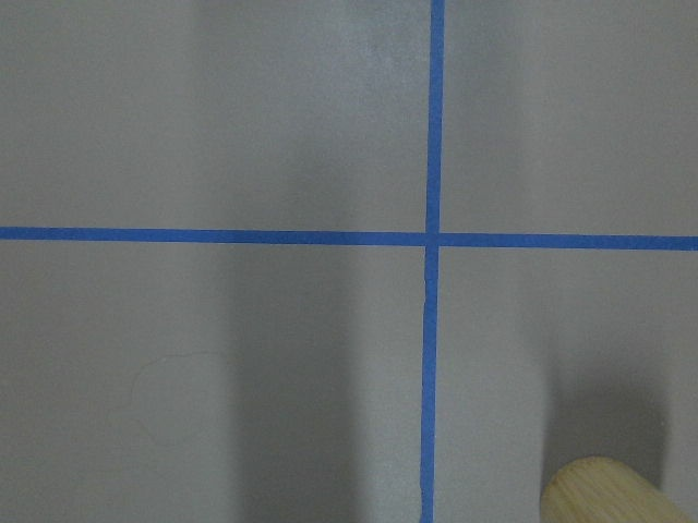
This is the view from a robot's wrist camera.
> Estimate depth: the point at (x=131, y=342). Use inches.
Roughly 15.4 in.
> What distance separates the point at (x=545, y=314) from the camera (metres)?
Roughly 0.363 m.
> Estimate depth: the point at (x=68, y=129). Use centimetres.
Roughly 39.9 cm.
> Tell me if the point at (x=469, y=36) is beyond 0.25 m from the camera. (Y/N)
Y.
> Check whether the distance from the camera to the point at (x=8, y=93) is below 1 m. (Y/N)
Y.
